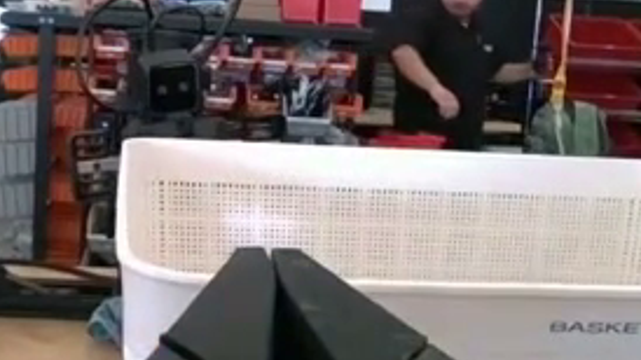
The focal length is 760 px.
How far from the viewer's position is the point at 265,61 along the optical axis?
87.97 inches

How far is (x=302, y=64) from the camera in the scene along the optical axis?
2242mm

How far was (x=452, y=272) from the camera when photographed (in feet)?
1.572

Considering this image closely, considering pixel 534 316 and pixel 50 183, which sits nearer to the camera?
pixel 534 316

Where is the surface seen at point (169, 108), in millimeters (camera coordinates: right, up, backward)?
(-120, 57, -592)

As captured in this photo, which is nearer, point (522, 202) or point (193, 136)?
point (522, 202)

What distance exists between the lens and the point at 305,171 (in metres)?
0.459

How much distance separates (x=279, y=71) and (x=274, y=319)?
7.179 feet

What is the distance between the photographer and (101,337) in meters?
0.674

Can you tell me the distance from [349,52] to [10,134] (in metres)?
1.197

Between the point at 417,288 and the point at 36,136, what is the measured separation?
2464mm

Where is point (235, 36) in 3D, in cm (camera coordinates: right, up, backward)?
(-25.8, 42.8, -223.7)

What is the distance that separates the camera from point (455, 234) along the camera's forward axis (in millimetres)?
480

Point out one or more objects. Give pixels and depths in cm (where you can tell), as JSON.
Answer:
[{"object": "person", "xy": [450, 52]}, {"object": "basket", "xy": [492, 248], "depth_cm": 48.4}]

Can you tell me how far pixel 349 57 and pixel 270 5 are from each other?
28.0 centimetres

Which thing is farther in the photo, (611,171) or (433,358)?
(611,171)

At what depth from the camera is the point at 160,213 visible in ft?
1.428

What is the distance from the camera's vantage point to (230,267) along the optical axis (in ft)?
0.319
